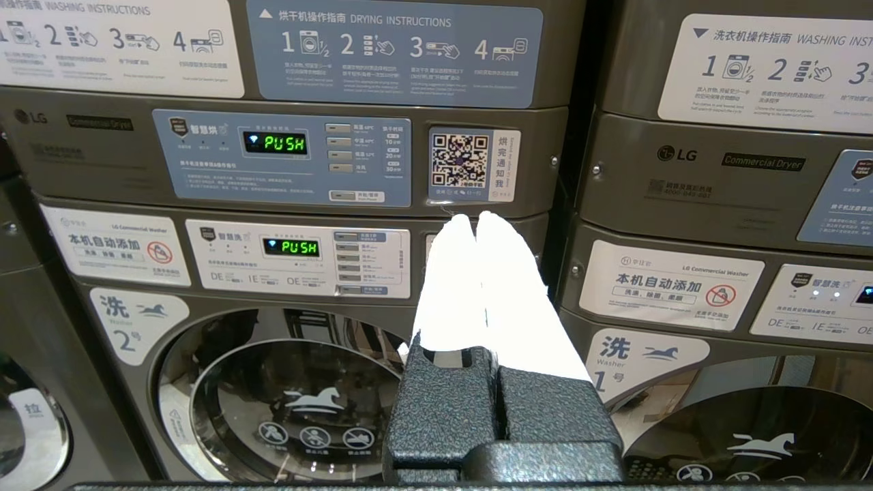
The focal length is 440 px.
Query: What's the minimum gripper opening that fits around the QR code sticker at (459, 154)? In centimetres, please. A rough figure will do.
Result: roughly 6 centimetres
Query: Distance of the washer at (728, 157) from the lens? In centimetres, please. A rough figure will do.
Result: roughly 45 centimetres
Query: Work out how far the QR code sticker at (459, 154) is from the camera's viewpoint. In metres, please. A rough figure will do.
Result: roughly 0.49 metres
